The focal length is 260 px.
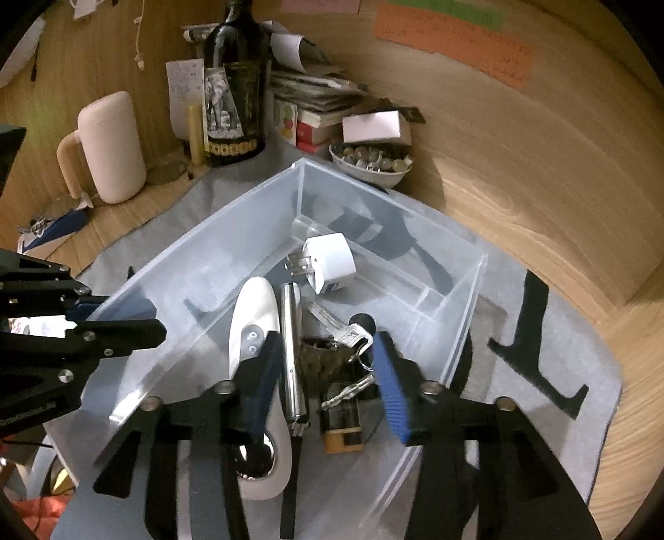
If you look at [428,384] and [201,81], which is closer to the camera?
[428,384]

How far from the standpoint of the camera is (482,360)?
185mm

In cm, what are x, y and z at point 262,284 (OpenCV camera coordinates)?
(-5.1, 1.0, 18.1)

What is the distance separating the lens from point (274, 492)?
8.8 cm

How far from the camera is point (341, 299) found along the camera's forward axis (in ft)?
0.671

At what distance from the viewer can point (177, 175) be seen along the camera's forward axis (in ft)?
1.029

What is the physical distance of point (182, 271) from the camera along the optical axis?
139 mm

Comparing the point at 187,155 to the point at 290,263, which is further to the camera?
the point at 187,155

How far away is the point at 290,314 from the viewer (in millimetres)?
172

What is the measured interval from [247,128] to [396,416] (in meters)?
0.294

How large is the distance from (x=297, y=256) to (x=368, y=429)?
0.140 meters

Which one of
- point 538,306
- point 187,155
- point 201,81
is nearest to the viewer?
point 538,306

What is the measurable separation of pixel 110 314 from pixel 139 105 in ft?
1.165

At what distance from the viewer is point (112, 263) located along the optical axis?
18.9cm

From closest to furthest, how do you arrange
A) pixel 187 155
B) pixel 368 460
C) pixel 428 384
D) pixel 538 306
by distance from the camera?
pixel 428 384
pixel 368 460
pixel 538 306
pixel 187 155

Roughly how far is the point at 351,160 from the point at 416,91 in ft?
0.456

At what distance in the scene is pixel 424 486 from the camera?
0.130 feet

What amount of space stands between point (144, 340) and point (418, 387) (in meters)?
0.134

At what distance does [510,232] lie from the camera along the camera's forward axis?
29.7cm

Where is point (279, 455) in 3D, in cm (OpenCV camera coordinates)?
(-2.5, 8.9, 9.8)

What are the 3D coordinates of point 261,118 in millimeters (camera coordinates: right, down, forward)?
(-82, -179, 258)

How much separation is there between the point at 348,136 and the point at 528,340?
12.15 inches

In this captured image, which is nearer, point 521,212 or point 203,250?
point 203,250
